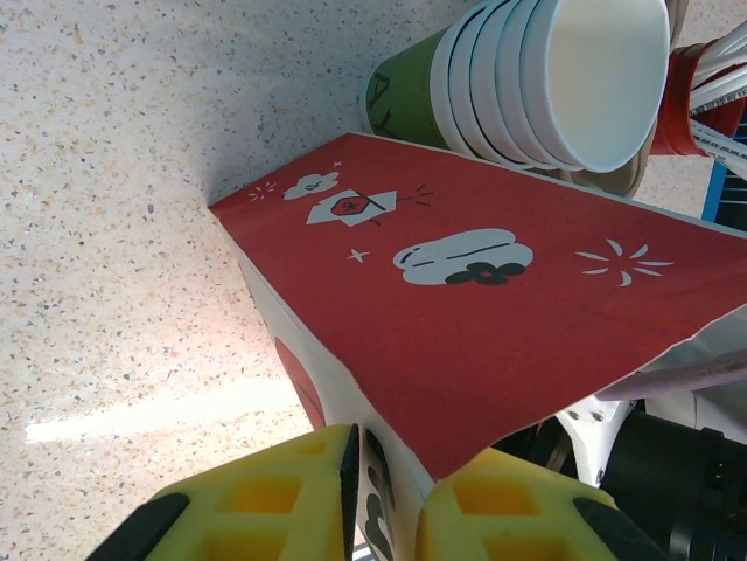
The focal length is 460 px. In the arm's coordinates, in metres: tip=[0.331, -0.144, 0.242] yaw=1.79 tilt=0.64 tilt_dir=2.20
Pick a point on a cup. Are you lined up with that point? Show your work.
Cup: at (592, 63)
Where the gripper would land, going straight down: (379, 447)
Gap right in the picture ~ 0.165 m
Gap up in the picture ~ 0.105 m
Picture right, in the arm's axes = (cos(yaw), sin(yaw)) = (cos(1.79), sin(1.79)) = (-0.217, 0.976)
Picture up, in the arm's axes = (-sin(yaw), cos(yaw)) = (-0.976, -0.217)
Move = gap right * picture right + gap up * picture up = 0.165 * (-0.217, 0.976) + 0.105 * (-0.976, -0.217) = (-0.138, 0.138) m
Target = tip + move = (0.331, -0.144) + (-0.138, 0.138) = (0.193, -0.006) m
Length of the move = sqrt((-0.138)**2 + 0.138**2) = 0.195 m
Lined up (within 0.02 m)? 0.195 >= 0.02, so no
